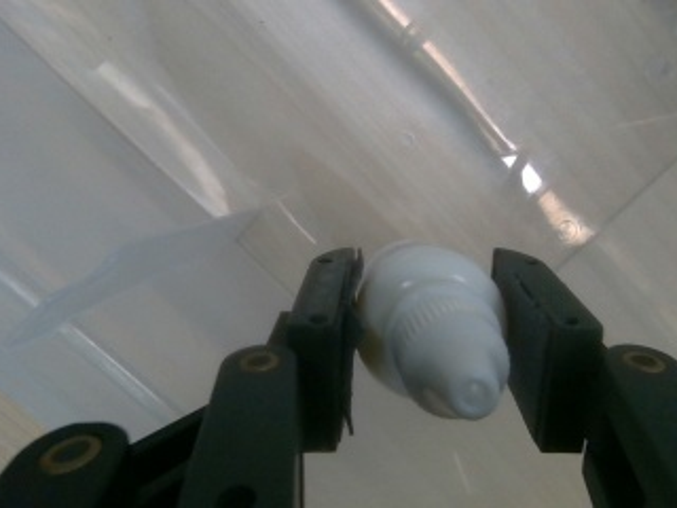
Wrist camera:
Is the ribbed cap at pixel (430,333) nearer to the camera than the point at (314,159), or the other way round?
the ribbed cap at pixel (430,333)
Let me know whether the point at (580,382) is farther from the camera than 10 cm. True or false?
false
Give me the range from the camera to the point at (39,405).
approximately 19.4 cm
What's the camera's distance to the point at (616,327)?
approximately 17.1 cm
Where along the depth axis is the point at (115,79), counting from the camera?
approximately 16.6 cm
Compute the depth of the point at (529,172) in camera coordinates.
approximately 16.1 cm
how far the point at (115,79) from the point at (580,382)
approximately 17.0 cm
